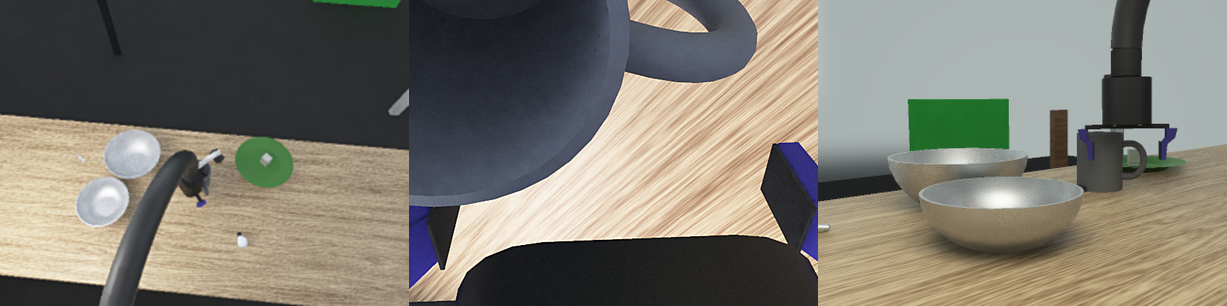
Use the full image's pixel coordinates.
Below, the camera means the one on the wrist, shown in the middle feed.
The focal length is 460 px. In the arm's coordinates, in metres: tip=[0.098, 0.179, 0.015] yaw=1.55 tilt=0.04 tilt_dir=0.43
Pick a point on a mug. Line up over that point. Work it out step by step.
Mug: at (466, 63)
Going straight down, the gripper lands at: (596, 77)
Offset right in the image ≈ -0.040 m
Offset up in the image ≈ 0.028 m
Image right, in the arm's axes = (cos(yaw), sin(yaw)) = (cos(1.55), sin(1.55)) = (0.021, 1.000)
Image up, in the arm's axes = (-sin(yaw), cos(yaw)) = (-1.000, 0.021)
Move = offset right * image right + offset up * image up = -0.040 * (0.021, 1.000) + 0.028 * (-1.000, 0.021) = (-0.029, -0.039) m
Target = tip + move = (0.098, 0.179) + (-0.029, -0.039) = (0.069, 0.140) m
Length of the move = sqrt((-0.029)^2 + (-0.039)^2) = 0.049 m
Lined up before moving (within 0.02 m)? 0.049 >= 0.02, so no
